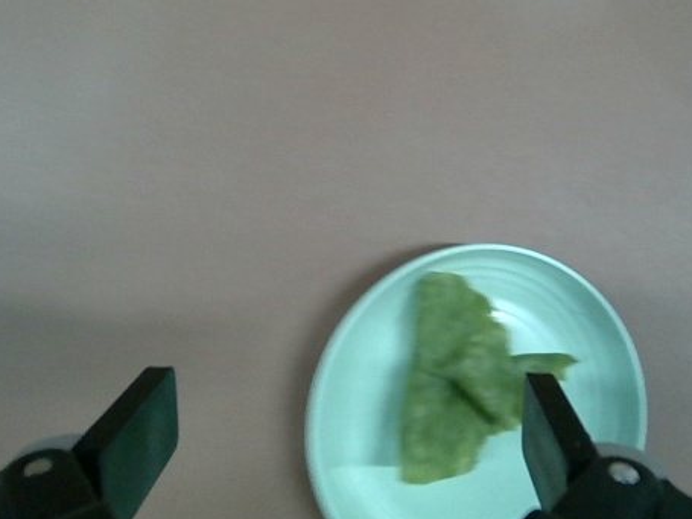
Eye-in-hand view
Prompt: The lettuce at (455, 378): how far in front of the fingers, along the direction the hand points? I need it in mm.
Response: 159 millimetres

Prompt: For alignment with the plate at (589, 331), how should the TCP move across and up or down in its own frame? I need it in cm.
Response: right: 13.0 centimetres, then down: 4.6 centimetres

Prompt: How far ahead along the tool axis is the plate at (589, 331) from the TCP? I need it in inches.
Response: 7.2 inches

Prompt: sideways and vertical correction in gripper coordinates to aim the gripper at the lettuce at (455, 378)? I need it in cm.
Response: right: 4.8 centimetres, then down: 6.4 centimetres

